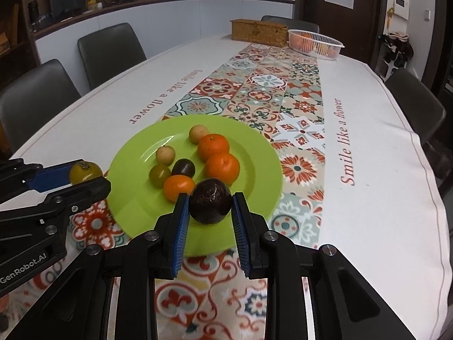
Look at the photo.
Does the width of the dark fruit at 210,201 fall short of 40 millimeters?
Yes

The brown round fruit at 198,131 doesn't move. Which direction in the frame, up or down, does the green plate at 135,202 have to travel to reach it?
Up

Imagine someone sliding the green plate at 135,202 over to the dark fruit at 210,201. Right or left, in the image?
Right

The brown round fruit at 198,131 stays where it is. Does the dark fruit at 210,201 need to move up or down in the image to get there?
Up

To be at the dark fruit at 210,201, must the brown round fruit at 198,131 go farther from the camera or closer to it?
Closer

